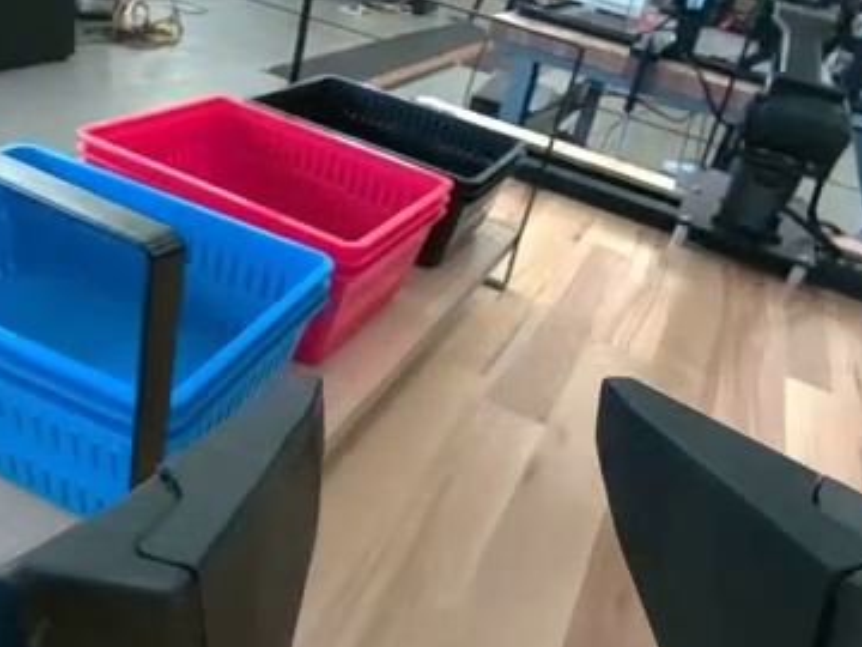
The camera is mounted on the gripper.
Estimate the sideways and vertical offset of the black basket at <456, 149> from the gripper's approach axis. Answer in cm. 2 centimetres right, 4 centimetres down
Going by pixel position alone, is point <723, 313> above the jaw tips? yes
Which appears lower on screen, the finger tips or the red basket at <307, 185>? the finger tips
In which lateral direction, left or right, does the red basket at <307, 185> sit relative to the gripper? left
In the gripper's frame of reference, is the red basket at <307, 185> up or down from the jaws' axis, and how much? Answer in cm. 4 centimetres down
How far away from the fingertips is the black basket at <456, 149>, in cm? approx. 44 centimetres
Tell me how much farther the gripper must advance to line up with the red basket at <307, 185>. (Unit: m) approx. 0.32 metres
